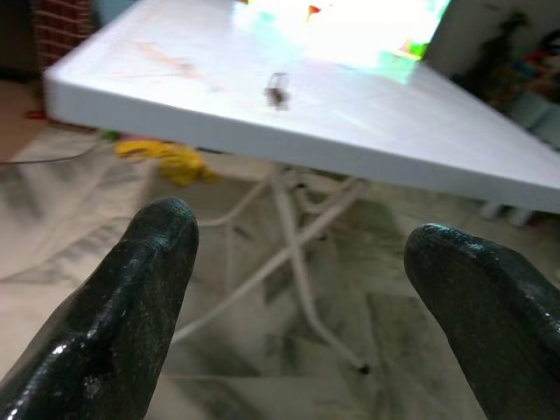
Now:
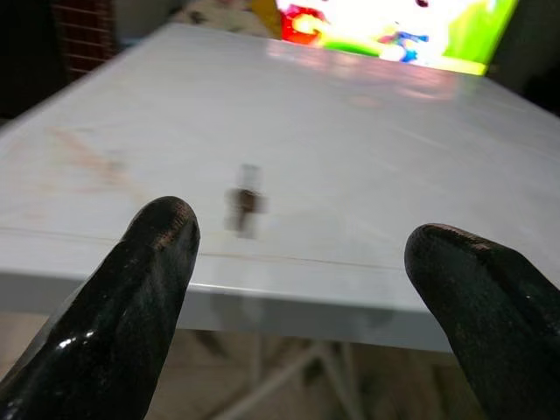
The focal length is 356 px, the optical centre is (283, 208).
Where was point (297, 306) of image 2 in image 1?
[319, 145]
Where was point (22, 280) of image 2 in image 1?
[160, 114]
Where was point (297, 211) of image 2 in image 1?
[311, 104]
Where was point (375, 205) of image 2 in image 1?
[355, 109]
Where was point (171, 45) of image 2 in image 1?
out of view
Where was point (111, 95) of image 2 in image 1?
[155, 25]
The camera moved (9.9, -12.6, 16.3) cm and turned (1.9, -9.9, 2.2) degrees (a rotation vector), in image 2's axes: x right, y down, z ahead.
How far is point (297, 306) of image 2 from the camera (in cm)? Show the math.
Match in image 1: (319, 145)
Lens distortion: small
Without the rotation = (319, 145) rotated by (-1.9, 9.9, -2.2) degrees = (380, 153)
Shift in y = 153 - 306 = -153 px
Pixels from centre = 153 - 208 = -55 px
Depth = (focal length × move down - pixels from centre × move ahead) / shift = (356 × (-12.6) - (-55) × 16.3) / (-153) = (-4485.6 - (-896.5)) / (-153) = -3589.1 / (-153) = 23.5 cm
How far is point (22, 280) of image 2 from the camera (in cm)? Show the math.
Match in image 1: (160, 114)
Lens distortion: small
Without the rotation = (160, 114) rotated by (-1.9, 9.9, -2.2) degrees = (223, 134)
Shift in x = 223 - 22 = 201 px
Pixels from centre = 223 - 283 = -60 px
Depth = (focal length × move right - pixels from centre × move ahead) / shift = (356 × 9.9 - (-60) × 16.3) / 201 = (3524.4 - (-978)) / 201 = 4502.4 / 201 = 22.4 cm
